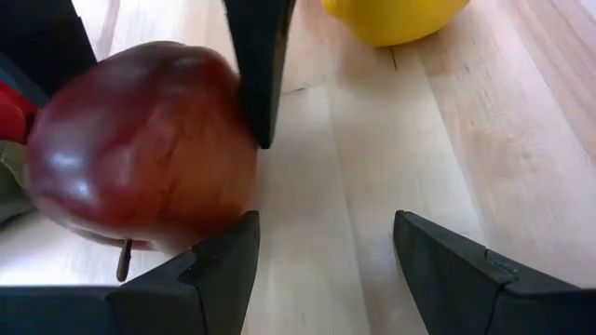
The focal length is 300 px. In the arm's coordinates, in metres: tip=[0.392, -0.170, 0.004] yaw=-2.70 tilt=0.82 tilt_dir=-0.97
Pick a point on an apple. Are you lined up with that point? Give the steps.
Apple: pixel (141, 150)
Where the gripper would land if it went straight down: (330, 230)
Error right in the picture: about -0.044 m
Error up in the picture: about 0.009 m
Picture right, in the arm's axes = (cos(yaw), sin(yaw)) = (cos(-2.70), sin(-2.70)) = (-0.904, -0.427)
Picture up, in the arm's axes = (-sin(yaw), cos(yaw)) = (0.427, -0.904)
Move = error right * picture right + error up * picture up = -0.044 * (-0.904, -0.427) + 0.009 * (0.427, -0.904) = (0.044, 0.011) m
Goal = tip + move = (0.392, -0.170) + (0.044, 0.011) = (0.436, -0.159) m
Distance to move = sqrt(0.044^2 + 0.011^2) = 0.045 m
Lined up (within 0.02 m)? 0.045 >= 0.02, so no
